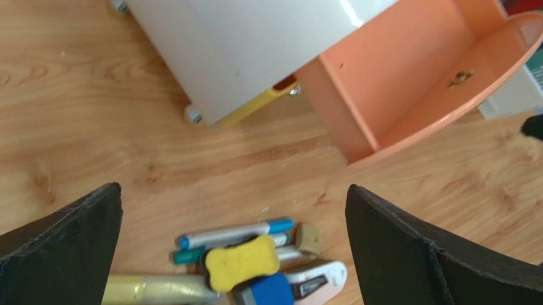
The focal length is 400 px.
camera-to-point (23, 46) distance (centimetres): 31.7
larger camera distance point (164, 131) or point (432, 244): point (164, 131)
camera-to-point (125, 12) distance (centimetres): 37.0
point (61, 42) depth value (centimetres): 33.5
spatial distance point (61, 42) to point (432, 244) (centimetres): 34.9
far object point (408, 201) vs point (369, 150): point (408, 201)
